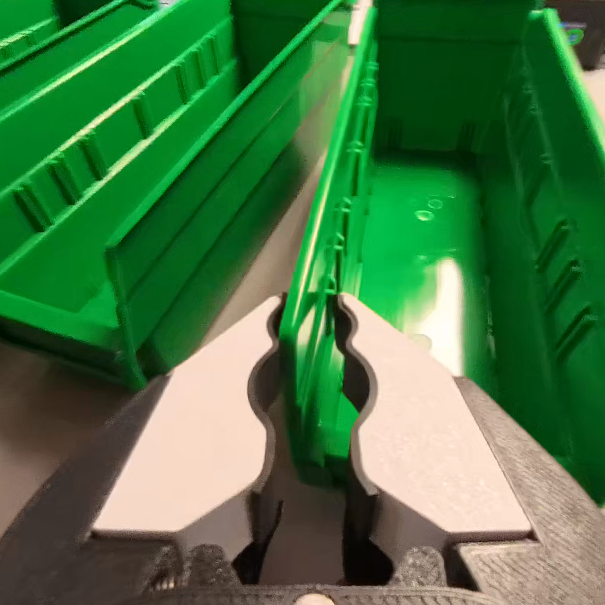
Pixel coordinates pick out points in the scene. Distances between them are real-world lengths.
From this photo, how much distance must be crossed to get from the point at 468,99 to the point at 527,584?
32.7 centimetres

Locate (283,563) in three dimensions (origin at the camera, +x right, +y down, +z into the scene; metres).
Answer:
(-0.007, 0.105, 0.162)

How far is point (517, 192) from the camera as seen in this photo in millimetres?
230

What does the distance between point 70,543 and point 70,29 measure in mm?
298

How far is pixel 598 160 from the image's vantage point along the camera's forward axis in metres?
0.156

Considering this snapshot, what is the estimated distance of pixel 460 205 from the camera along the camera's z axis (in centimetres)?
29.7

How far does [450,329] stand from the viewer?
0.229m

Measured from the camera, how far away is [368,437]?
7.8 cm

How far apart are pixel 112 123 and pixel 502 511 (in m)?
0.268

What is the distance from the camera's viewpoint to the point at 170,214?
167 mm

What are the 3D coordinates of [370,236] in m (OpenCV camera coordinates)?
(0.046, -0.042, 0.279)

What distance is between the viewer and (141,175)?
27.8cm

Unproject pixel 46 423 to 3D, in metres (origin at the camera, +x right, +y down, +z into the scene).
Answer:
(-0.127, 0.061, 0.210)

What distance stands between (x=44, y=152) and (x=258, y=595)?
0.774 feet

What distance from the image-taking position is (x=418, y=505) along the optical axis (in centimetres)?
6.5

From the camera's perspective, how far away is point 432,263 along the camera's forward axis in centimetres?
26.1
